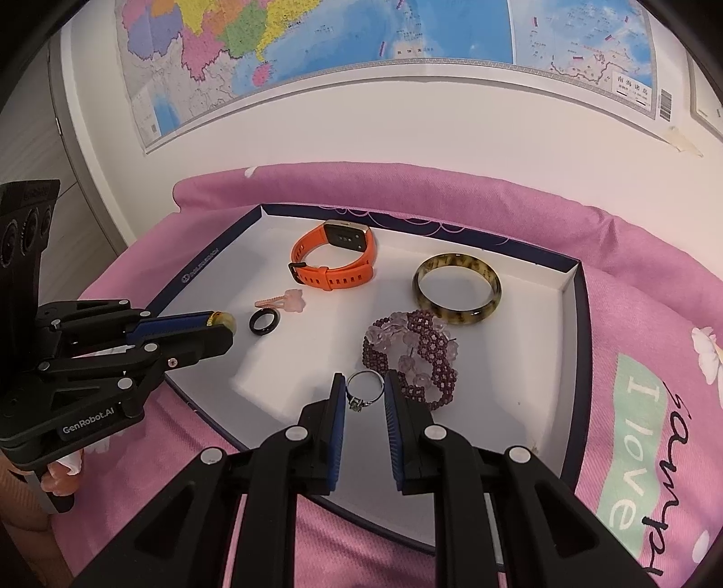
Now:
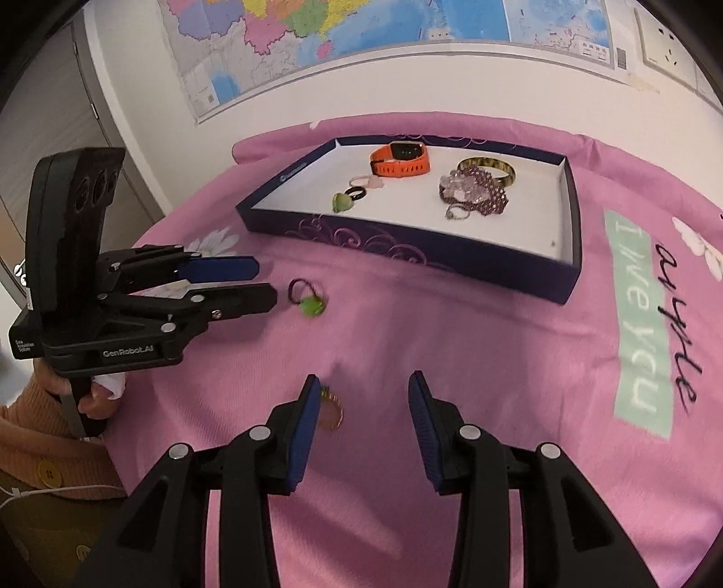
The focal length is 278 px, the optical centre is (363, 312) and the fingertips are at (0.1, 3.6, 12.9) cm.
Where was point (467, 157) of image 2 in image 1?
[433, 253]
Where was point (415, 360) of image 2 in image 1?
out of view
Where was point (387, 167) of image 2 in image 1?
[309, 275]
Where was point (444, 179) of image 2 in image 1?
[372, 330]
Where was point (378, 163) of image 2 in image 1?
[299, 269]
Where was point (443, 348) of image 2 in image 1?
out of view
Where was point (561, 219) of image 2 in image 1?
[557, 373]
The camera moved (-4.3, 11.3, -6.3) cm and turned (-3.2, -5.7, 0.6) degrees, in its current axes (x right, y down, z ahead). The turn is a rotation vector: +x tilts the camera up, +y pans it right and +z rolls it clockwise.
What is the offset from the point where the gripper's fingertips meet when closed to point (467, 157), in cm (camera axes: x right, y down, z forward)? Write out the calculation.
In image 1: (433, 253)
Lens distortion: too large to triangulate
Depth by eye ≈ 25.5 cm
Right of the camera ≈ 11.5 cm
Down from the camera ≈ -17.1 cm
Offset = (right, down, depth) − fingertips = (11.5, -17.1, 25.5) − (0.1, 3.6, 12.9) = (11.4, -20.7, 12.6) cm
If I closed now, would that point be between the fingertips? no
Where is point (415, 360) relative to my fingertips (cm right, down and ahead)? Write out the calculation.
In image 1: out of view, so can't triangulate
Depth by eye ≈ 13.9 cm
Right of the camera = (x − centre x) × depth / focal length = (415 − 363) × 13.9 / 278 = 2.6 cm
Down from the camera = (y − centre y) × depth / focal length = (360 − 312) × 13.9 / 278 = 2.4 cm
Offset = (right, down, depth) − fingertips = (2.6, 2.4, 13.9) − (0.1, 3.6, 12.9) = (2.5, -1.2, 1.0) cm
If I closed now, would that point be between the fingertips? maybe
